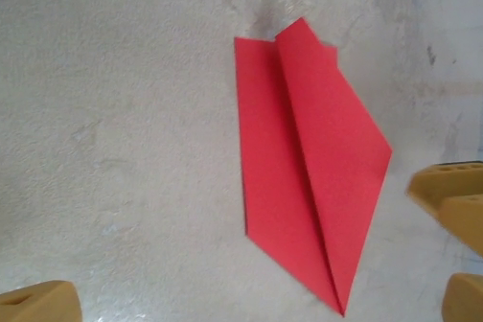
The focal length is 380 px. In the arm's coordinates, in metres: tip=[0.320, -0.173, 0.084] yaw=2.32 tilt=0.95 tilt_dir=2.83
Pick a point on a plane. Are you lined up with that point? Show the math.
Plane: at (311, 159)
Where the gripper would land, going straight down: (112, 243)
Offset right in the image ≈ 0.112 m
Offset up in the image ≈ 0.027 m
Image right, in the arm's axes = (cos(yaw), sin(yaw)) = (cos(2.32), sin(2.32)) = (-0.681, 0.732)
Image up, in the arm's axes = (-sin(yaw), cos(yaw)) = (-0.732, -0.681)
Move = offset right × image right + offset up × image up = 0.112 × (-0.681, 0.732) + 0.027 × (-0.732, -0.681) = (-0.096, 0.064) m
Target = tip + move = (0.320, -0.173) + (-0.096, 0.064) = (0.224, -0.109) m
Distance to move = √((-0.096)² + 0.064²) = 0.115 m
Lined up (within 0.02 m)? 0.115 ≥ 0.02, so no
